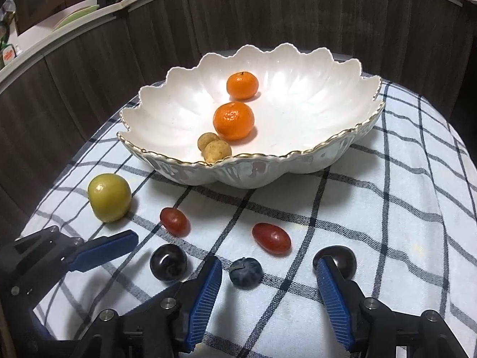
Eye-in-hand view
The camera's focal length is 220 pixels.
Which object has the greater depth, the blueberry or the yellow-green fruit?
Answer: yellow-green fruit
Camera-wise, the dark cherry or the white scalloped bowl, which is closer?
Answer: dark cherry
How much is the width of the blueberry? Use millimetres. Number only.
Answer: 22
